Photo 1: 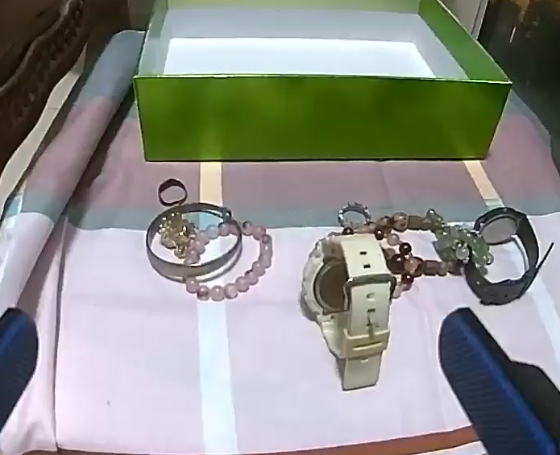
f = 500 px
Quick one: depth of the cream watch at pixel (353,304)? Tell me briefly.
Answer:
That's 22.2 cm.
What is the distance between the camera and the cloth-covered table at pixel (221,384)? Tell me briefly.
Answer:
Its depth is about 24.1 cm.
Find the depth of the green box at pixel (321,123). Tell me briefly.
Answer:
Its depth is about 34.0 cm.
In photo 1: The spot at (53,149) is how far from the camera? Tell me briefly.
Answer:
Estimated at 29.5 cm.
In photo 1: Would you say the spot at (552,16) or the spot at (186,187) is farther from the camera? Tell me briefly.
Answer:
The spot at (552,16) is the more distant one.
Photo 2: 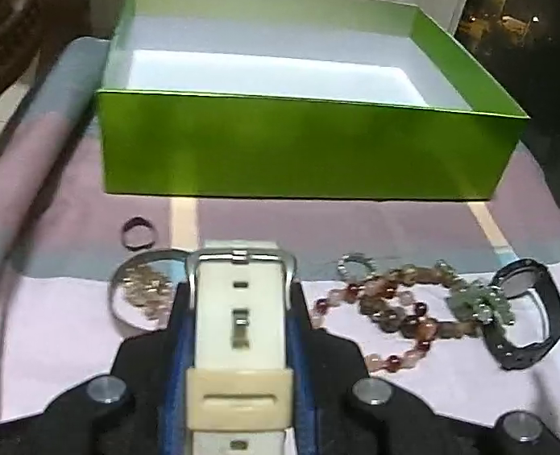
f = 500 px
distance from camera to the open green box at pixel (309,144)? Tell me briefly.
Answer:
Close to 28.3 cm.
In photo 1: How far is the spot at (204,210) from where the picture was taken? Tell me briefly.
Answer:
The depth is 32.1 cm.
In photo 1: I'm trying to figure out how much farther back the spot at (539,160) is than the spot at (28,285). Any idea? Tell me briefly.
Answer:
by 14.2 cm
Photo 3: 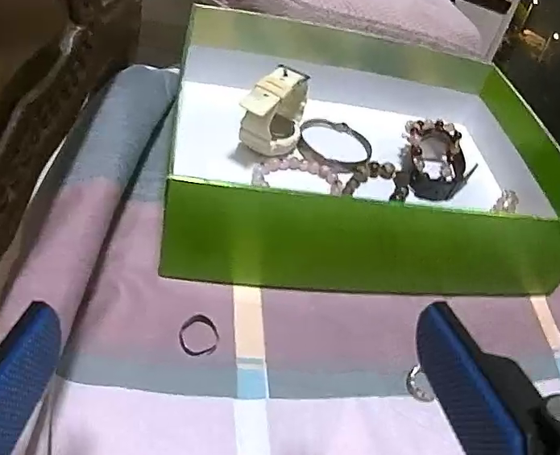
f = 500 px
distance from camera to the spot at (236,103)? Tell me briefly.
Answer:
I'd estimate 38.7 cm.
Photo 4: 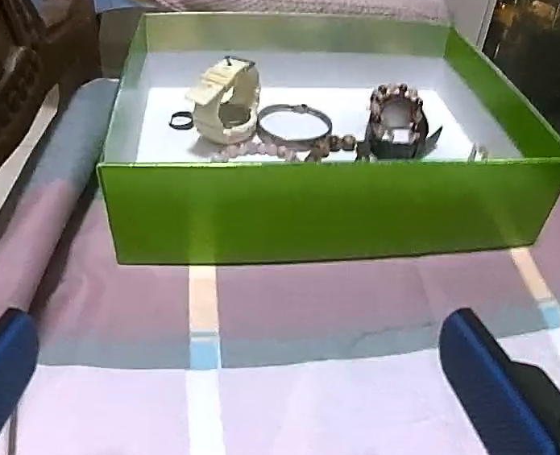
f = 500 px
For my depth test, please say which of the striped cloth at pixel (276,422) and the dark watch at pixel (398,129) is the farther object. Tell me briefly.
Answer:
The dark watch is more distant.
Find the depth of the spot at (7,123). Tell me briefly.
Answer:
Looks like 23.4 cm.
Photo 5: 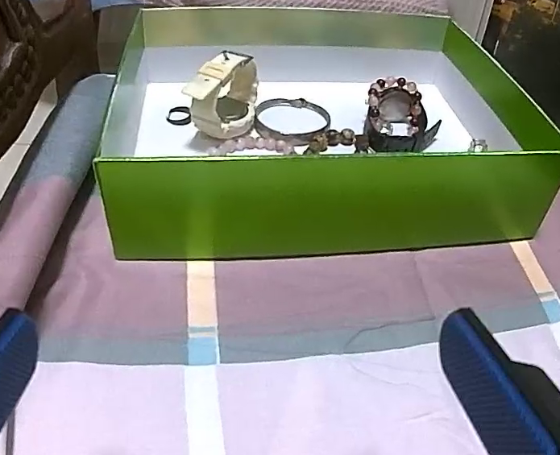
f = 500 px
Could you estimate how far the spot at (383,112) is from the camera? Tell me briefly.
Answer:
Around 37.8 cm.
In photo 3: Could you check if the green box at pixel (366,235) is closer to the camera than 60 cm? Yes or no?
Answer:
yes
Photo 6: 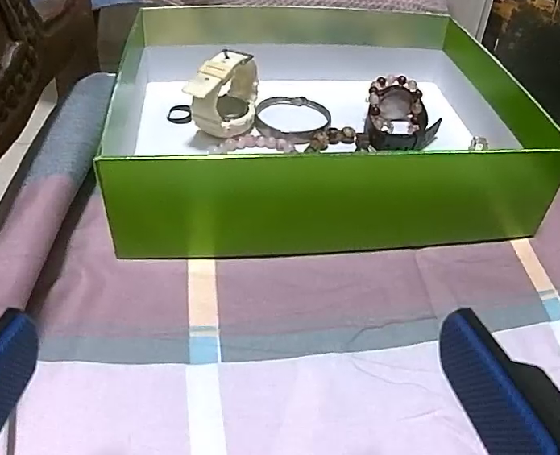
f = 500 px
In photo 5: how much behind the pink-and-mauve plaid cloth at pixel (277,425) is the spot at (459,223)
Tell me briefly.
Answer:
Roughly 7.2 cm.
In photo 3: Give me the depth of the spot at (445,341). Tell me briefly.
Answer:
It's 10.5 cm away.
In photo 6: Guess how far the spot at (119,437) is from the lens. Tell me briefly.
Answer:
About 19.9 cm from the camera.
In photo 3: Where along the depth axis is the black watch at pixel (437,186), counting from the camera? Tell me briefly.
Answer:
Estimated at 35.6 cm.
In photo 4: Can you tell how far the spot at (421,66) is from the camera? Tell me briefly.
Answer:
I'd estimate 42.2 cm.
